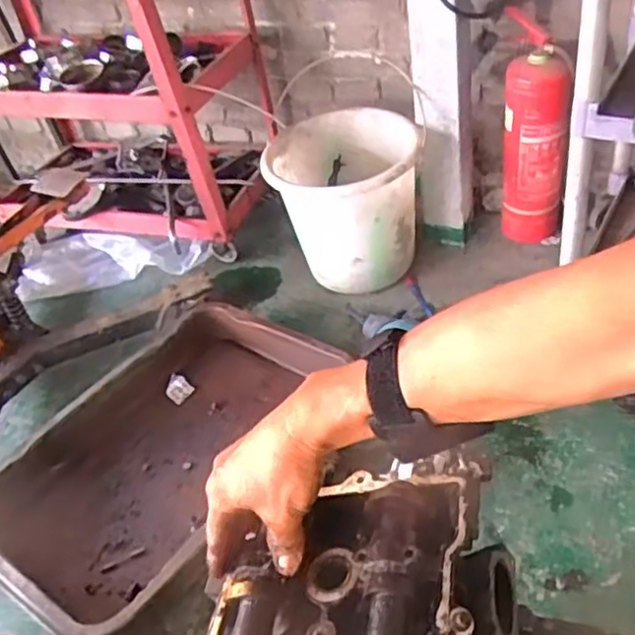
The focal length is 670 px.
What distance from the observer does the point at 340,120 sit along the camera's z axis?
1449 millimetres

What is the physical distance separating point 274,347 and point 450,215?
50.0 cm

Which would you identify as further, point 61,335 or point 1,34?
point 1,34

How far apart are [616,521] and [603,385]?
31.70 inches

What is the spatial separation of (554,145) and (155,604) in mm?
1135

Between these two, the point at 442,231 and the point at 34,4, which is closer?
the point at 442,231

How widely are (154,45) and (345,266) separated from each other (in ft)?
1.756

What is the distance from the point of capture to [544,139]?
1.348 m

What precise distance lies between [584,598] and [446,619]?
0.629 m

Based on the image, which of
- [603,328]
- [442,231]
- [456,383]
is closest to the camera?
[603,328]

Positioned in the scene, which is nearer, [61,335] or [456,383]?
[456,383]

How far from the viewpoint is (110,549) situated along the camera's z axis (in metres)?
1.108

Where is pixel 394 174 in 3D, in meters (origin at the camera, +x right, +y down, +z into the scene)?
(0.149, -0.270, 1.276)

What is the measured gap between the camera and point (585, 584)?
0.921 meters

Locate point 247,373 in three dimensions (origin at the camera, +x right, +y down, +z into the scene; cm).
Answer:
(-13.7, 11.4, 134.6)

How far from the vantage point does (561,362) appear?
1.014 feet

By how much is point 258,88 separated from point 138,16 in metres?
0.421

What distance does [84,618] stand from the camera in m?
1.012

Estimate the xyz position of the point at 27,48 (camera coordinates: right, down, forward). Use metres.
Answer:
(-0.647, -0.600, 1.601)

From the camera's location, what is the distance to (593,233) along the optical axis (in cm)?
150.1

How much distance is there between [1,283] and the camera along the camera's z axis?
1349mm

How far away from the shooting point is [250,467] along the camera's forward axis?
16.26 inches

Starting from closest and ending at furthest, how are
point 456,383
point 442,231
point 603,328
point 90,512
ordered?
1. point 603,328
2. point 456,383
3. point 90,512
4. point 442,231
